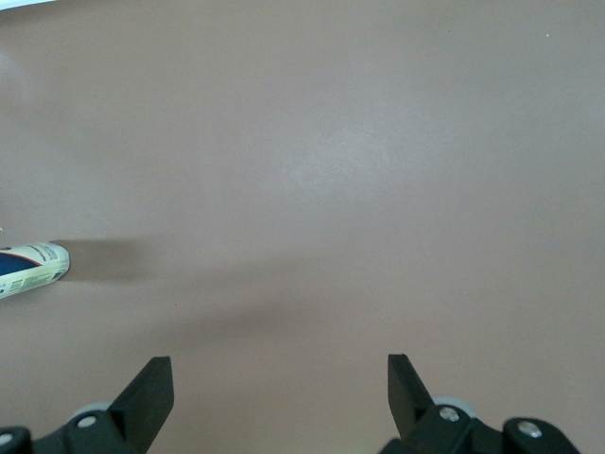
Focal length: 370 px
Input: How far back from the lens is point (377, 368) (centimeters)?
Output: 68.8 centimetres.
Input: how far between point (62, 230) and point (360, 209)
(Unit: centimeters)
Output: 54.3 centimetres.
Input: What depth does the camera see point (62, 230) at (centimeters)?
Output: 66.1 centimetres.
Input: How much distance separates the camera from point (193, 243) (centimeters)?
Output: 66.4 centimetres.
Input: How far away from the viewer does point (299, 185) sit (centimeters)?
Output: 65.6 centimetres.
